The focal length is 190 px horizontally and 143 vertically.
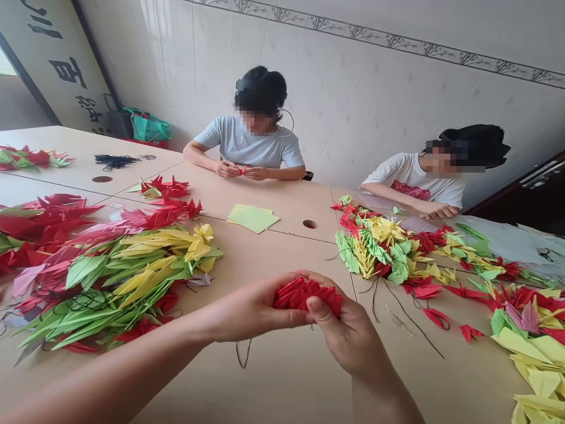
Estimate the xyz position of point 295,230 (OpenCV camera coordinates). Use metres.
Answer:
(0.039, 0.077, 0.582)

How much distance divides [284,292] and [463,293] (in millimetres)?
603

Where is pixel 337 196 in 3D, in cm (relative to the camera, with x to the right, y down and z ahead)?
(25.6, -9.5, 88.9)

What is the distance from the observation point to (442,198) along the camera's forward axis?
1022 millimetres

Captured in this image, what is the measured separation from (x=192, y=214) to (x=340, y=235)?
1.477ft

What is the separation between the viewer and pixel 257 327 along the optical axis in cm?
17.8

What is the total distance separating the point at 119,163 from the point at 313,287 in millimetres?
900

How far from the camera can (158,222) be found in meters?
0.371

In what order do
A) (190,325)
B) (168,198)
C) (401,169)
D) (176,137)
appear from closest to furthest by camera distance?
(190,325) → (168,198) → (401,169) → (176,137)

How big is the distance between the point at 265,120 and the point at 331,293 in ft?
3.010

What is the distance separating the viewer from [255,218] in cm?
58.1

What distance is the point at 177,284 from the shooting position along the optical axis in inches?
13.83

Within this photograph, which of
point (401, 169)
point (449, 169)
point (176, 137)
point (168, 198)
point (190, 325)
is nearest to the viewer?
point (190, 325)

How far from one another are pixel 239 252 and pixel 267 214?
0.209m

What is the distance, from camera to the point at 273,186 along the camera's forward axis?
0.836m

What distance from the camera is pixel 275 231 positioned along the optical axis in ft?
1.820

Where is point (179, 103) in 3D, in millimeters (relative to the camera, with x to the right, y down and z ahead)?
(-889, -1238, 1546)

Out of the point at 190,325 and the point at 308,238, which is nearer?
the point at 190,325

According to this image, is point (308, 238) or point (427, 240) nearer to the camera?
point (308, 238)

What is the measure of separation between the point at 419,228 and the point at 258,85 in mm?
938

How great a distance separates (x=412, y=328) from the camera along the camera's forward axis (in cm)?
40.0

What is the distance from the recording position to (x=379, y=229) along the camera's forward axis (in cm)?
60.7

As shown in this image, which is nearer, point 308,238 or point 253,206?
point 308,238
